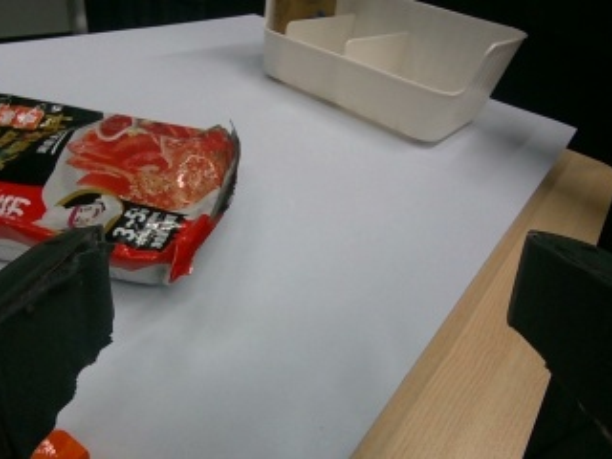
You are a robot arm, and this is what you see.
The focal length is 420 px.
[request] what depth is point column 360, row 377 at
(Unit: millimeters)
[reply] 188
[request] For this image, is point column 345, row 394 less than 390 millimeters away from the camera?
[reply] Yes
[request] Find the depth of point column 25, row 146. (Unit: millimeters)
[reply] 234
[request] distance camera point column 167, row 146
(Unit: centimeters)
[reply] 23.6
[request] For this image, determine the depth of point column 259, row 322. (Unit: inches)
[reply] 7.8
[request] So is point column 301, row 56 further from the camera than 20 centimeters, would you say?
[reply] Yes
